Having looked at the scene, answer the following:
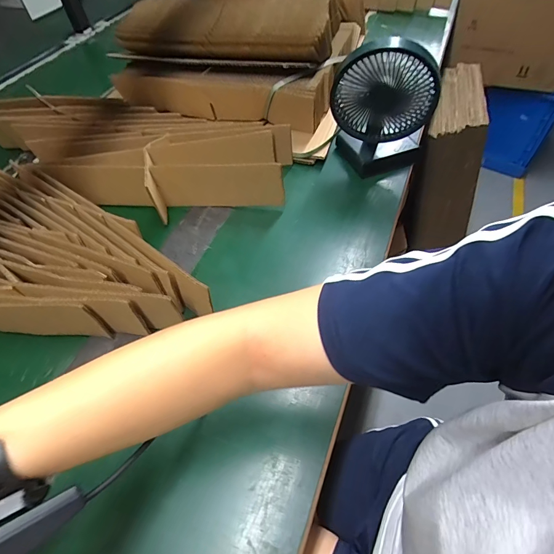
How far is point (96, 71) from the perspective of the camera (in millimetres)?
1181

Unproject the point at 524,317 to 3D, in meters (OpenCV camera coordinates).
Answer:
(0.135, 0.022, 0.192)

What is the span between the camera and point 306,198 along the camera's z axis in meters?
0.643

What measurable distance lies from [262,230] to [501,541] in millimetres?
487

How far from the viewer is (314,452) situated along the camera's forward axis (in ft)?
1.293

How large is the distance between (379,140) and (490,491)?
579 millimetres

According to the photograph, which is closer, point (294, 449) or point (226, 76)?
point (294, 449)

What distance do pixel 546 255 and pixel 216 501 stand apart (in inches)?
14.25

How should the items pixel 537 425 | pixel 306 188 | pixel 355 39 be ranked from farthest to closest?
pixel 355 39 → pixel 306 188 → pixel 537 425

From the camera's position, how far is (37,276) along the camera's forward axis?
45.3 centimetres

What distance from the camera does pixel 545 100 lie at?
1.633 metres

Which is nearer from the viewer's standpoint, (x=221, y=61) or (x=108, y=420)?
(x=108, y=420)

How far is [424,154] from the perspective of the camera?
1141mm

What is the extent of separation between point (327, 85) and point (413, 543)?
707 mm

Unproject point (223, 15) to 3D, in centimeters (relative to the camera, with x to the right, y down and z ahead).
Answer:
(-10.8, -52.8, 71.5)

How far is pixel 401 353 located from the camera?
8.69 inches

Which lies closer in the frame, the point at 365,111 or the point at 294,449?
the point at 294,449

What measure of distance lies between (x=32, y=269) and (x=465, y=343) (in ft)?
1.637

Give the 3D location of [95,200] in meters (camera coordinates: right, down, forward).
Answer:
(-0.338, -0.142, 0.659)

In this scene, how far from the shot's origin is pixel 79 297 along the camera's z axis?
1.380ft

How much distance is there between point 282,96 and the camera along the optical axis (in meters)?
0.658

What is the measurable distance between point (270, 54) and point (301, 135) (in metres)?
0.154

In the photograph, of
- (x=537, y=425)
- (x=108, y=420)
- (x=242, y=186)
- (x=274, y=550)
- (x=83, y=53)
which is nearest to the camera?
(x=537, y=425)
